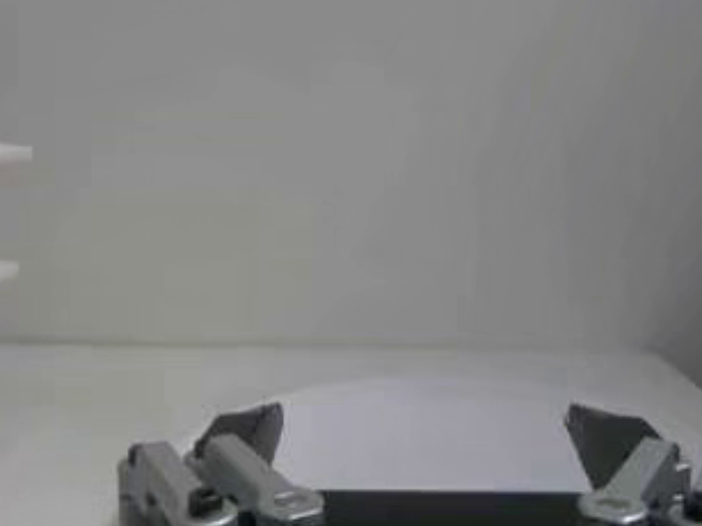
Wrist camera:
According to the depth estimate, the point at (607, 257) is 69.1 cm from the camera.
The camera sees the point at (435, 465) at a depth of 46.4 cm.
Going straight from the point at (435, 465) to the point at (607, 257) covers 32.2 cm.
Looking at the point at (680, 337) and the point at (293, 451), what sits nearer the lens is the point at (293, 451).
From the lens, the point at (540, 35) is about 64.5 cm away.
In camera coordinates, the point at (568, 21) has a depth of 64.3 cm.
